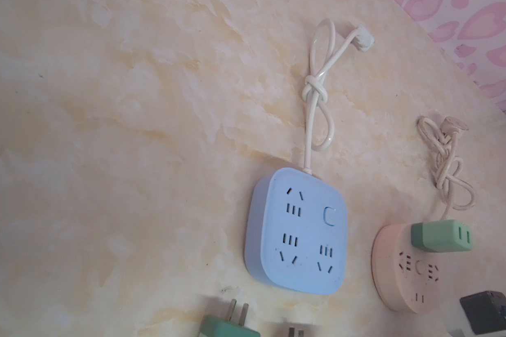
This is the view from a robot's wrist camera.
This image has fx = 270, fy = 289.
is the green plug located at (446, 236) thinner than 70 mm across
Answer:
Yes
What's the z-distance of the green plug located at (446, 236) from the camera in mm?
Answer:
292
